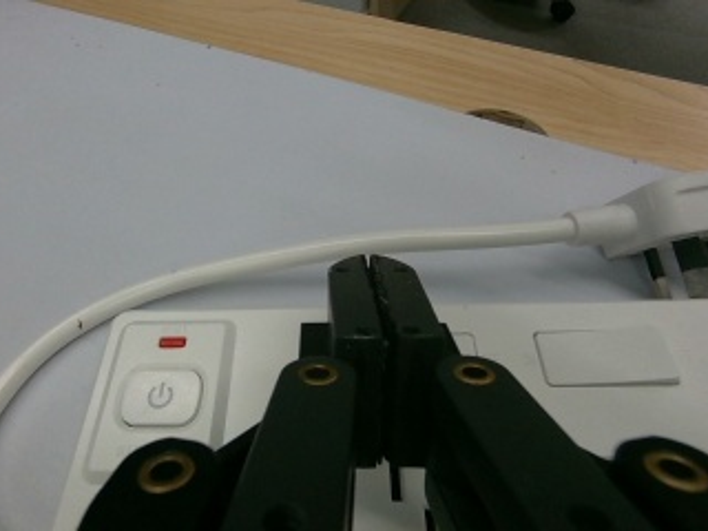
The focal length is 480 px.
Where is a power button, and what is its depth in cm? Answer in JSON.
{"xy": [160, 397], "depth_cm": 10.9}
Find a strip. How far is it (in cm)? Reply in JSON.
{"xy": [591, 361], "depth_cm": 11.0}
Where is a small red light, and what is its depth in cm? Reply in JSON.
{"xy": [169, 341], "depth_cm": 11.7}
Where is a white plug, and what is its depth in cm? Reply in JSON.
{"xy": [689, 211], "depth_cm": 12.7}
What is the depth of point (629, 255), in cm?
15.7
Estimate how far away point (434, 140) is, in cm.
19.6
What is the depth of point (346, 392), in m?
0.067
